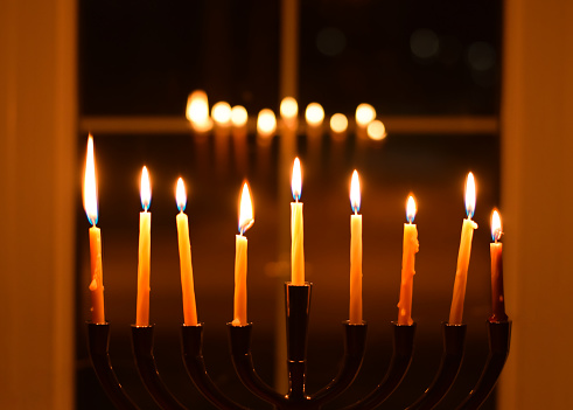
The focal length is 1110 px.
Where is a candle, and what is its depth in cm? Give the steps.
Location: (93, 238)
Opposite edges: (89, 136), (98, 322)
Apparent span = sqrt((98 - 89)**2 + (322 - 136)**2) = 186 px
Physical span ~ 11.8 cm
Distance from the camera = focal length * physical span / apparent span = 1110 * 11.8 / 186 = 70.4 cm
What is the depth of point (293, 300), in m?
0.70
